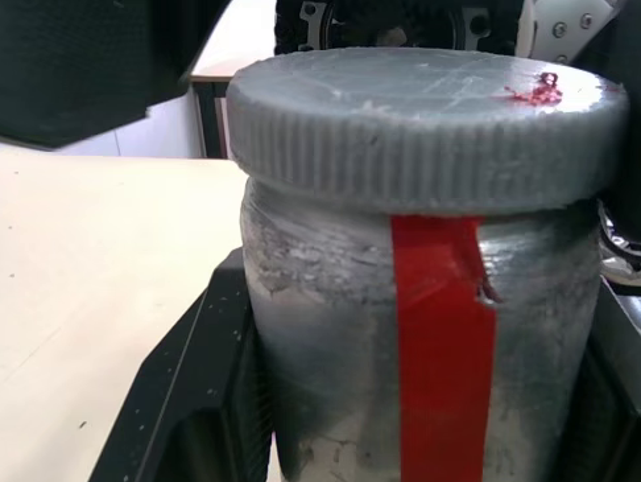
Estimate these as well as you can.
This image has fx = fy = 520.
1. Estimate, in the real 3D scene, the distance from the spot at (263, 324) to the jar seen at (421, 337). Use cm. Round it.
roughly 2 cm
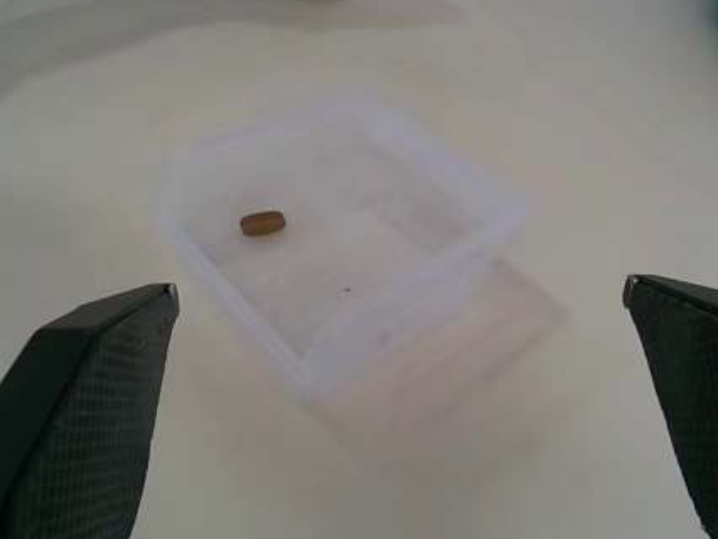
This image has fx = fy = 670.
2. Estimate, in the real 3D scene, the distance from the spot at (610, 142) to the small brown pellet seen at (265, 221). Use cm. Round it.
roughly 21 cm
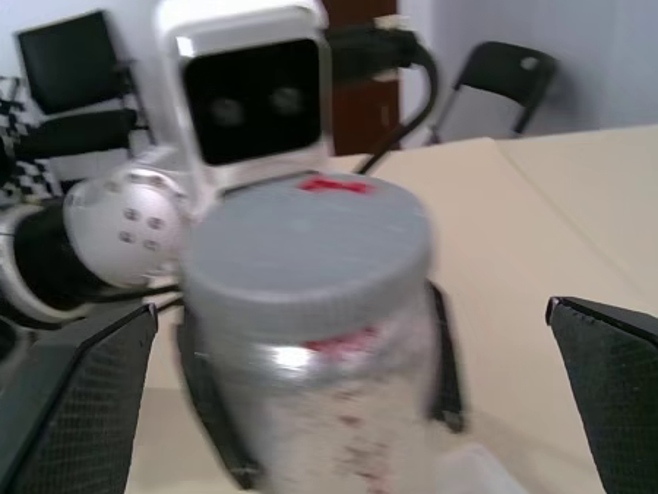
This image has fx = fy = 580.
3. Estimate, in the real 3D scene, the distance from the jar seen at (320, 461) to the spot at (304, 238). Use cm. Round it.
roughly 4 cm
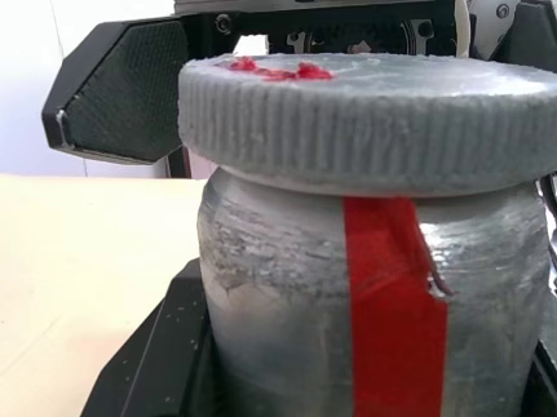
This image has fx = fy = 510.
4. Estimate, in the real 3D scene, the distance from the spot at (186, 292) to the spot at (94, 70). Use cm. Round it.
roughly 4 cm
